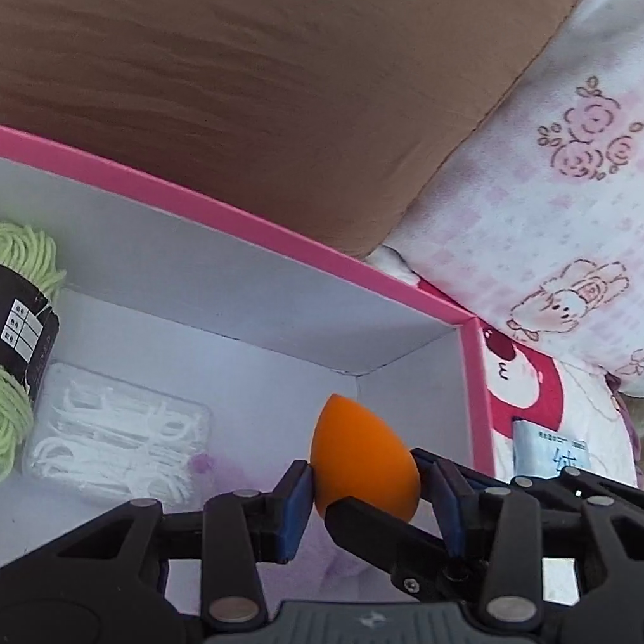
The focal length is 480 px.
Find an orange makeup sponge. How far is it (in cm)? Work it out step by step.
Location: (359, 458)
Edge pixels: (310, 453), (413, 460)
Size in the image = √((413 − 310)² + (460 − 453)²) = 103 px
True size ≈ 3.4 cm
Distance from the camera = focal length × true size ÷ size in the image = 480 × 3.4 ÷ 103 = 15.8 cm
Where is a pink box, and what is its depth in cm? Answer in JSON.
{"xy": [191, 298], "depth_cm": 23.5}
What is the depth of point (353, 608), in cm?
6.1
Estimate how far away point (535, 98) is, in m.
0.280
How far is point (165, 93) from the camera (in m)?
0.177
